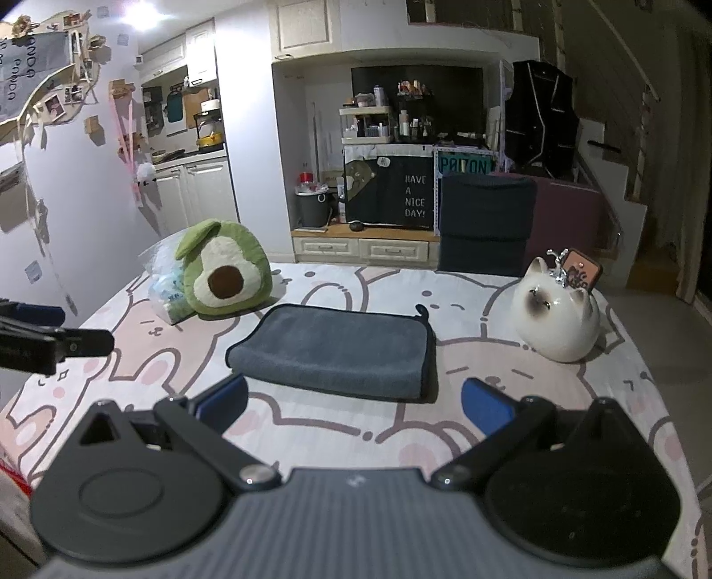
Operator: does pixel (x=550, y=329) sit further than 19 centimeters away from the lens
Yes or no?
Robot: Yes
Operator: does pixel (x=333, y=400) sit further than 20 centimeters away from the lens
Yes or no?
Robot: Yes
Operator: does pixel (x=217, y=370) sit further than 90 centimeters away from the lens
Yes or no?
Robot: No
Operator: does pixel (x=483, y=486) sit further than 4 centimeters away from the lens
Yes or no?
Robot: Yes
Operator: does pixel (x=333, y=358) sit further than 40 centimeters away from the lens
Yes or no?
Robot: Yes
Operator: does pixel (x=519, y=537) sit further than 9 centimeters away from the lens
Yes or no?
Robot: No
